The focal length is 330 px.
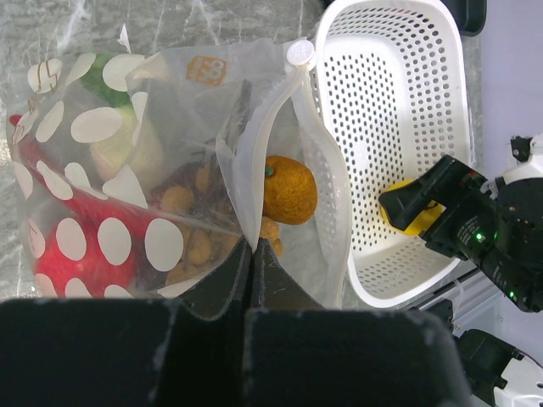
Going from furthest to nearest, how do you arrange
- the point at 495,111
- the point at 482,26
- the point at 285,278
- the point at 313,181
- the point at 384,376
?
1. the point at 495,111
2. the point at 482,26
3. the point at 313,181
4. the point at 285,278
5. the point at 384,376

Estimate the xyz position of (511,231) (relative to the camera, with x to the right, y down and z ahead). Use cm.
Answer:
(20.0, 2.2, 27.2)

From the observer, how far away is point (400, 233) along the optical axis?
517mm

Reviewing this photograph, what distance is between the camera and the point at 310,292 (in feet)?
1.479

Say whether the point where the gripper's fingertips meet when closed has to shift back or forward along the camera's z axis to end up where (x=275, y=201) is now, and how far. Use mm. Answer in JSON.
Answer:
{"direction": "forward", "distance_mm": 91}

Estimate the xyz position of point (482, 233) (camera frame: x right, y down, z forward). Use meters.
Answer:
(0.217, 0.029, 0.337)

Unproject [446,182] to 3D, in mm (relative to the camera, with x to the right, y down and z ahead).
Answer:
(193, -25, 361)

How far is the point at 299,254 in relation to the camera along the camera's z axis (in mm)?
435

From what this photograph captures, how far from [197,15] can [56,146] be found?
0.218 metres

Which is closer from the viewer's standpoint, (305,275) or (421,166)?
(305,275)

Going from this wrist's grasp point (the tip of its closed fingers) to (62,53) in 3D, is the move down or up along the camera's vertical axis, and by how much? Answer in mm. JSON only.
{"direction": "up", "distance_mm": 151}

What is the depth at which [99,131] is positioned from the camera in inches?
7.96

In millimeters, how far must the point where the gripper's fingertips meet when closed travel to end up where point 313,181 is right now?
114

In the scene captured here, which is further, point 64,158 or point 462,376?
point 64,158

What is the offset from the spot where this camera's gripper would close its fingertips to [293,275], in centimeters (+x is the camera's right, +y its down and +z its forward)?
(3.7, 7.4, 28.6)

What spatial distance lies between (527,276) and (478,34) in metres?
0.499

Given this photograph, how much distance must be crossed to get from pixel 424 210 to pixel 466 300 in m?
0.365

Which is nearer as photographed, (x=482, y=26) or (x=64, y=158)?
(x=64, y=158)

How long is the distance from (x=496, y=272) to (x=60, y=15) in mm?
461

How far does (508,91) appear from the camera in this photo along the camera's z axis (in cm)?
61.3

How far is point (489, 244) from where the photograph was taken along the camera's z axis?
32.7 cm

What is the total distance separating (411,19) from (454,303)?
50.0 cm

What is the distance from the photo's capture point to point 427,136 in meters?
0.481

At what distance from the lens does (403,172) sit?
0.510 meters

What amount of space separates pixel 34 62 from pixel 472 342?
2.017ft

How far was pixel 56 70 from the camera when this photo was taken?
265mm

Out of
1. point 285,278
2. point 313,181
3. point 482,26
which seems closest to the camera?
point 285,278
